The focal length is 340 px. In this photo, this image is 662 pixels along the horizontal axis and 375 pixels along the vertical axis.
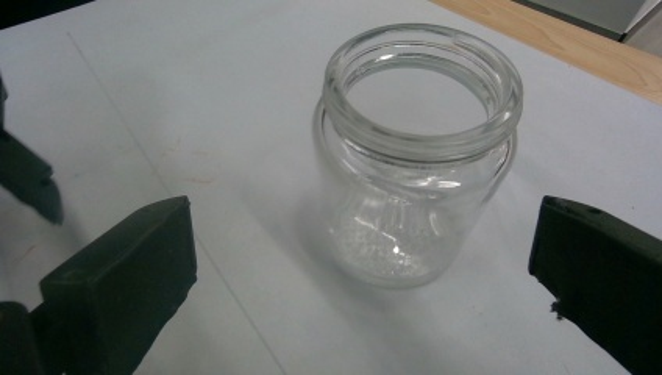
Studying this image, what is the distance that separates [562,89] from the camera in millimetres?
250

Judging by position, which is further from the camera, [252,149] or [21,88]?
[21,88]

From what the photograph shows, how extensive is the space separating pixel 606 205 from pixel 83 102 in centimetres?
36.9

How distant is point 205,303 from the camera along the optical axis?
17.0cm

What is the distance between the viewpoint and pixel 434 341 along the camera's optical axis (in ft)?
0.508

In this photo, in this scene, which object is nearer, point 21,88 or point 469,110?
point 469,110

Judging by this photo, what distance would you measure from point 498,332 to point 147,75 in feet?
1.015

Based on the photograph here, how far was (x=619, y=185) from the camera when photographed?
199 mm

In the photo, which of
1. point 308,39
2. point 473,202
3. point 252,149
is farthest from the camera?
point 308,39

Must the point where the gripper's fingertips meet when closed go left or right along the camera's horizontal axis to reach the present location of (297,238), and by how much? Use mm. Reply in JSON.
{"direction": "left", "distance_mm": 27}

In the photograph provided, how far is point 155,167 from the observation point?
0.224 meters

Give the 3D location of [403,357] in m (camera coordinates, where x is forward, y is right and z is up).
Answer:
(0.152, 0.033, -0.076)

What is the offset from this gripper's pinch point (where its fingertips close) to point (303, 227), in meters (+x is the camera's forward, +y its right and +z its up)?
(0.081, -0.024, -0.016)

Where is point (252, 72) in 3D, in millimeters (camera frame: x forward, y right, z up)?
(280, -65, 95)

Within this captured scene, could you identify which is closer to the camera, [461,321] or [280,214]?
[461,321]

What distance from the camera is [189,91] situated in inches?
10.59

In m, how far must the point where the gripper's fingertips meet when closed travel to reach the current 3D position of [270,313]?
0.086

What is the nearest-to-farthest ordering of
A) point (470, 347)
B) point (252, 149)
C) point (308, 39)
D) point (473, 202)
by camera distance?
1. point (470, 347)
2. point (473, 202)
3. point (252, 149)
4. point (308, 39)

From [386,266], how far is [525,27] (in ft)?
0.992

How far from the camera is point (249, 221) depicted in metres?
0.197

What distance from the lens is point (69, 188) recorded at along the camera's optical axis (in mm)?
217

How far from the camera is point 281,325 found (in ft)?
0.532

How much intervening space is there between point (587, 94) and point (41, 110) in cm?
41.5

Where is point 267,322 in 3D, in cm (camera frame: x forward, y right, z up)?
(16.3, -3.0, -6.5)

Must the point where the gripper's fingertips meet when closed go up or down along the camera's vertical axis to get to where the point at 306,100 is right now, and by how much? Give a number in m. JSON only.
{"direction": "up", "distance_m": 0.072}

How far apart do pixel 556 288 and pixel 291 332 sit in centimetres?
11.6
